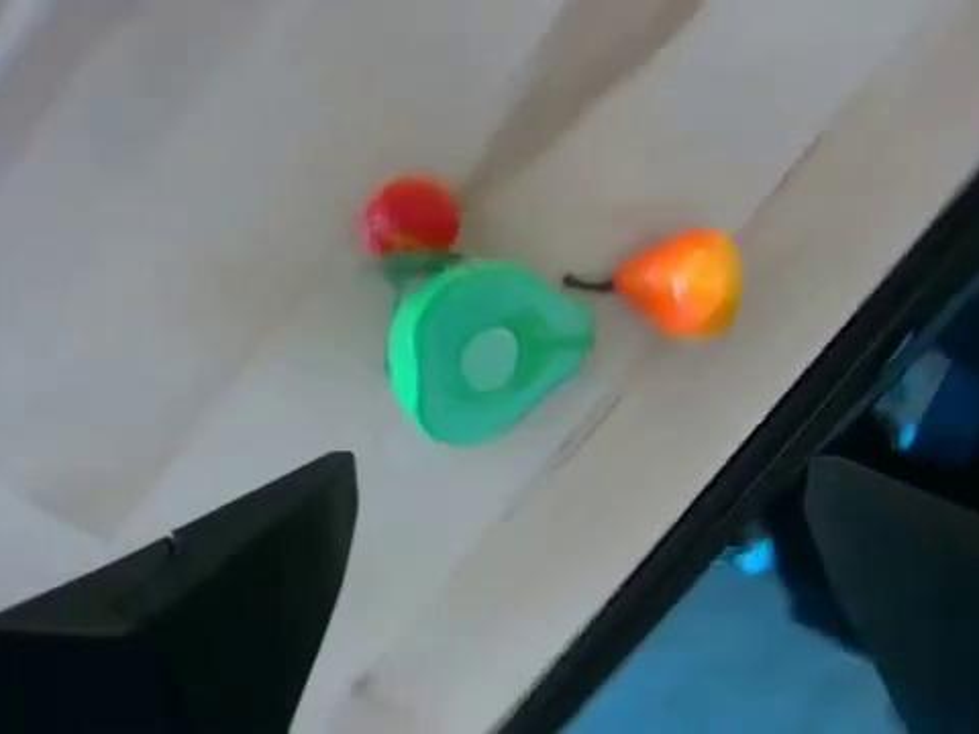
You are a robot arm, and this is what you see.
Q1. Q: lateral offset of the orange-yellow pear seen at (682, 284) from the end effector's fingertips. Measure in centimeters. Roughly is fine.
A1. Right 4 cm.

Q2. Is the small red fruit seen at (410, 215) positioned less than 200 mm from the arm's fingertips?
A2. Yep.

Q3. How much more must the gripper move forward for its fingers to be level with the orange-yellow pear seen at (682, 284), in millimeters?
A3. 98 mm.

